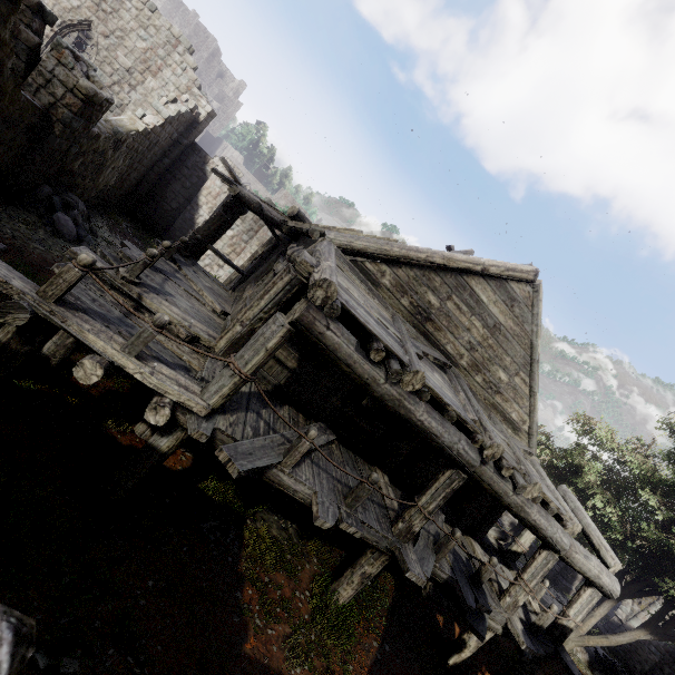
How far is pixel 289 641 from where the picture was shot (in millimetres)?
5603

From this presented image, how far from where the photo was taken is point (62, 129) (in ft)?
35.6

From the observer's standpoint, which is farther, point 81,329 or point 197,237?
point 197,237

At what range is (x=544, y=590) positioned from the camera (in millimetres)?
10301

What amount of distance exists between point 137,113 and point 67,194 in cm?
551

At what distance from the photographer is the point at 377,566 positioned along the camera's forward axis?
22.3 ft

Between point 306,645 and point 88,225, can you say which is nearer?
point 306,645

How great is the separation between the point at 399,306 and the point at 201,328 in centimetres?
437

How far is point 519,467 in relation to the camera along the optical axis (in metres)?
7.78

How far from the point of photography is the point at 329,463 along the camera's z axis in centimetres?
705

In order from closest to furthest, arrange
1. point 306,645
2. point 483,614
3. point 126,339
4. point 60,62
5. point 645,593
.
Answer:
point 126,339 < point 306,645 < point 483,614 < point 60,62 < point 645,593

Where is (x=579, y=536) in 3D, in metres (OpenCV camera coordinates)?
(12.16, 9.99, 17.71)

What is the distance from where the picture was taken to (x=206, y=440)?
208 inches

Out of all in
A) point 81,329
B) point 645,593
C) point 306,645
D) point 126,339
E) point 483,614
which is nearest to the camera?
point 81,329

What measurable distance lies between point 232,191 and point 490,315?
7.93 m

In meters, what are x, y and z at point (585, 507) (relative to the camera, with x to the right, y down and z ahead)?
(10.78, 7.39, 15.37)

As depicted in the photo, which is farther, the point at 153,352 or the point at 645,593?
the point at 645,593

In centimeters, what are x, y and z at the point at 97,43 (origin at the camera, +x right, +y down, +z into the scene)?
(-1194, -1460, 1801)

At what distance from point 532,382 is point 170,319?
8946 mm

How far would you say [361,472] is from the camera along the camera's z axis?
7.95 meters

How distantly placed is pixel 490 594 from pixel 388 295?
7.61 meters

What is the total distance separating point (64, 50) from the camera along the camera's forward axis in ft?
33.8

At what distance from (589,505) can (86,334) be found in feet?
58.4
